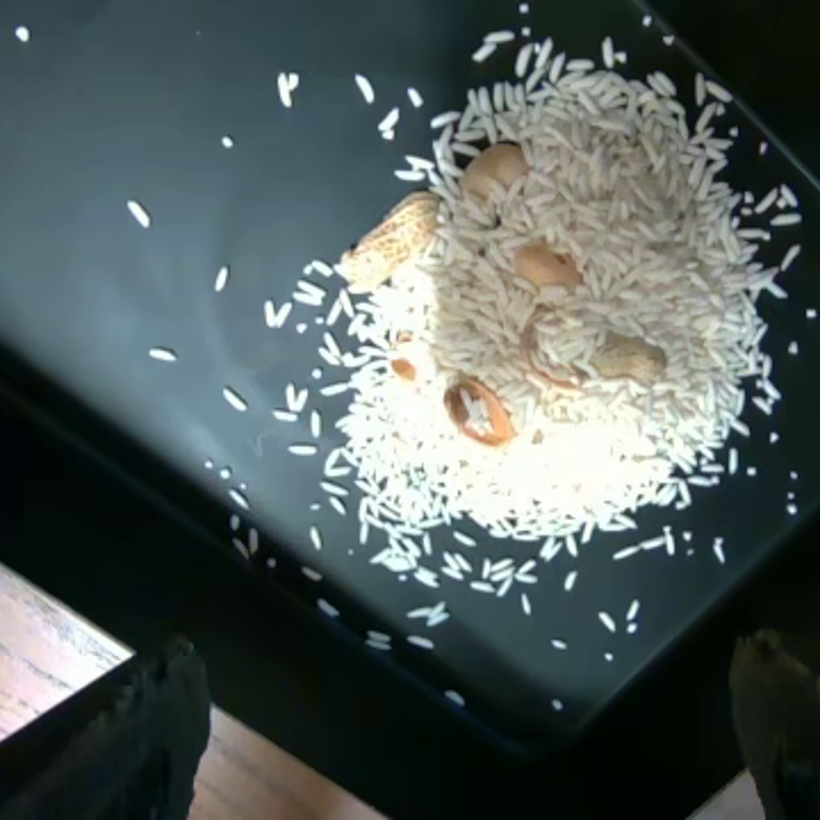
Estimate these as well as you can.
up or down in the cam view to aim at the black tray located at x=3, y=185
It has to go up to point at the black tray located at x=3, y=185.
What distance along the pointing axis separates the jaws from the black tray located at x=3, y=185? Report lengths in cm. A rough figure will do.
10 cm in the pointing direction.
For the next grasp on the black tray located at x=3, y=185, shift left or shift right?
Left.
